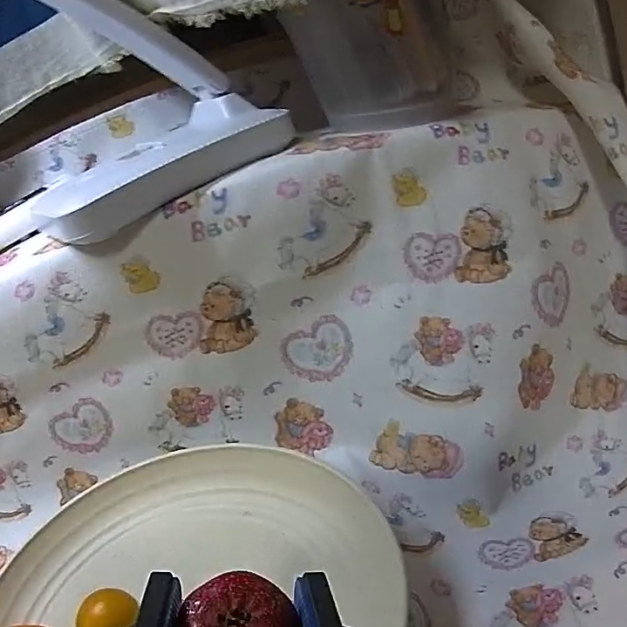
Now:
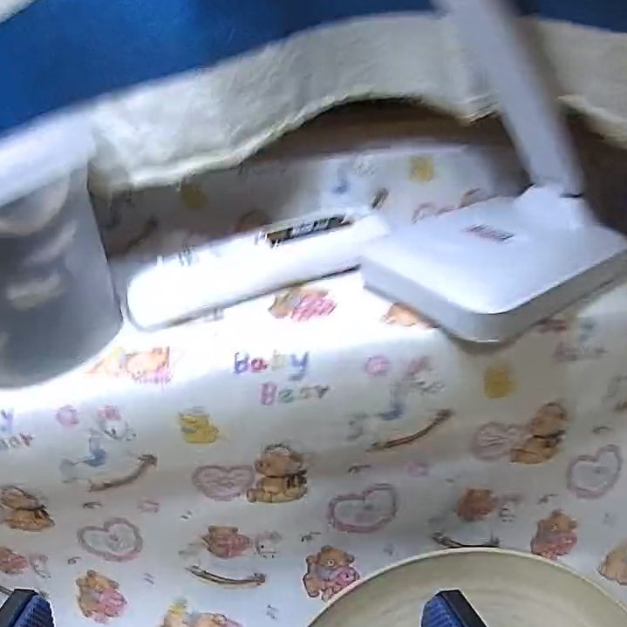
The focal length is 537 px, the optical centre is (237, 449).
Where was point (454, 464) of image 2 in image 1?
[144, 366]
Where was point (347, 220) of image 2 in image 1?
[45, 187]
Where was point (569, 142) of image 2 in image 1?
[186, 49]
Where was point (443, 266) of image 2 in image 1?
[68, 193]
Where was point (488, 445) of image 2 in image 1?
[168, 340]
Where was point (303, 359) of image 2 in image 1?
out of view
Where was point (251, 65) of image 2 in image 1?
out of view
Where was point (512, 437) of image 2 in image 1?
[189, 327]
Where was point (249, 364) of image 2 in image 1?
out of view
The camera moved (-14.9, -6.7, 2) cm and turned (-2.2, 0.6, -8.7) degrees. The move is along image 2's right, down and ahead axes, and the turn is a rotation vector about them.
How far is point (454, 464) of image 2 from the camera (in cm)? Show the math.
Same point in image 1: (144, 366)
Lens distortion: too large to triangulate
Estimated depth ~ 24.5 cm
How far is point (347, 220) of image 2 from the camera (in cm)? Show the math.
Same point in image 1: (45, 187)
Lens distortion: too large to triangulate
Estimated depth ~ 25.2 cm
